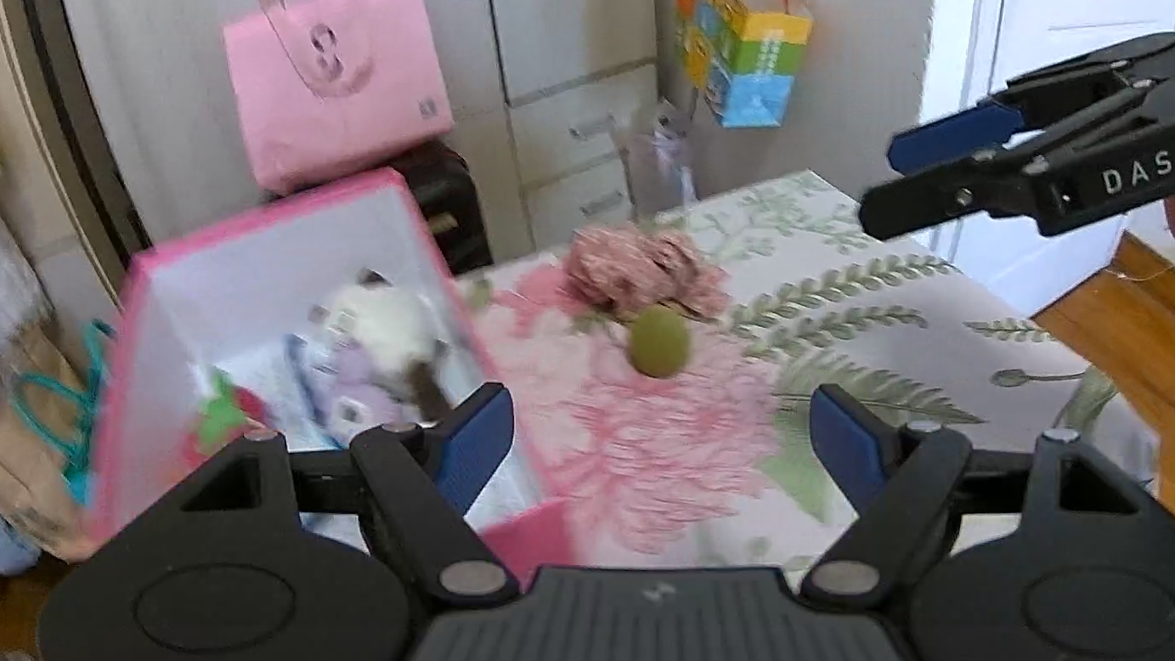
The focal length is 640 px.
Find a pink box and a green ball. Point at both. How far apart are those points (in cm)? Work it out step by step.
Pink box: at (220, 291), depth: about 36.6 cm
Green ball: at (658, 337), depth: about 38.5 cm
Difference in the image plane: about 30.6 cm
Depth difference = 38.5 - 36.6 = 1.9 cm
Distance = sqrt(difference in the image plane^2 + depth difference^2) = sqrt(30.6^2 + 1.9^2) = 30.7 cm
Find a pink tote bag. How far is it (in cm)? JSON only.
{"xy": [338, 84], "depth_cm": 81.6}
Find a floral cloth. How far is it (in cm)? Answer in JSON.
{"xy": [697, 467], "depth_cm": 33.9}
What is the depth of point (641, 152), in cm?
133.2
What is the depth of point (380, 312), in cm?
35.3
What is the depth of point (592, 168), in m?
1.341
